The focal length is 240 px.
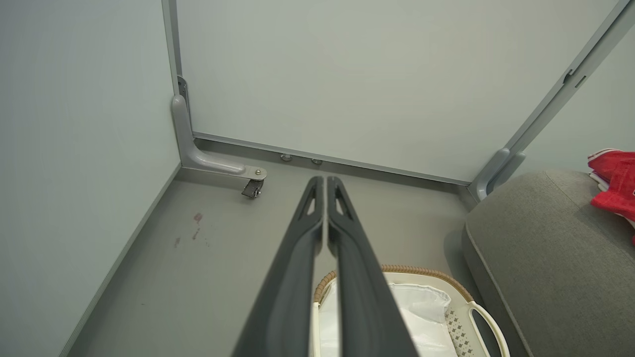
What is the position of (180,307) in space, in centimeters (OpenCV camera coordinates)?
(-25.4, 25.6, 43.8)

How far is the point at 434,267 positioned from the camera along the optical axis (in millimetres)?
631

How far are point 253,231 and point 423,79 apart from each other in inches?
22.53

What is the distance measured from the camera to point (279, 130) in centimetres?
69.3

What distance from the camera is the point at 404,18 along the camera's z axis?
0.518 metres

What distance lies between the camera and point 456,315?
0.432 metres

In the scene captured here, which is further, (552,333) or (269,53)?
(269,53)

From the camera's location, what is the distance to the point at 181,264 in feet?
1.623

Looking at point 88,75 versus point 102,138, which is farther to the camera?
point 102,138

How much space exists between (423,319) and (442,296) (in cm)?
6.0

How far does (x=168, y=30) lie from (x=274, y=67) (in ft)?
0.746

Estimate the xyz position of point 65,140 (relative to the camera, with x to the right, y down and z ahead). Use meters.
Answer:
(-0.282, -0.034, 0.256)

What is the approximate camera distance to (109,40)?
0.959ft

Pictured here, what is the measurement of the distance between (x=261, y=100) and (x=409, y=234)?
0.558 m

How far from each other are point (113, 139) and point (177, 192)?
31.1cm

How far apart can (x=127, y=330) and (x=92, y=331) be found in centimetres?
5.5

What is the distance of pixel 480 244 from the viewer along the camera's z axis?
21.70 inches

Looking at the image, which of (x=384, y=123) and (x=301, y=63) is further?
(x=384, y=123)

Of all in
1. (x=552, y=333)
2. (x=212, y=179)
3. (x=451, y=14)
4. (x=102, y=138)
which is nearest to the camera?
(x=102, y=138)

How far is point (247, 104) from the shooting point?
64.1 cm

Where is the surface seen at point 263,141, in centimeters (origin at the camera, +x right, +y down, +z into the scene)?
(-16.1, -8.6, 72.0)

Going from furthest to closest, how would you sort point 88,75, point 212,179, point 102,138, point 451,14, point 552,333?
1. point 212,179
2. point 451,14
3. point 552,333
4. point 102,138
5. point 88,75

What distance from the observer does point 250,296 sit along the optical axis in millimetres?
480
